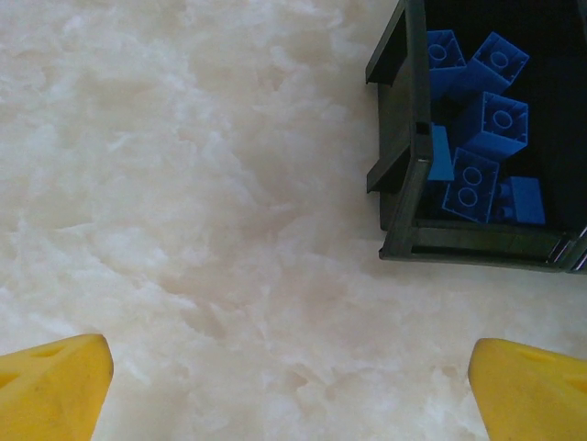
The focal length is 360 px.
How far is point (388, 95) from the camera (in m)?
0.253
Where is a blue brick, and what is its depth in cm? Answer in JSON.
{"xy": [490, 129], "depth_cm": 23.2}
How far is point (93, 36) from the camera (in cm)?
26.4
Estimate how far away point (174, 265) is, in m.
0.223
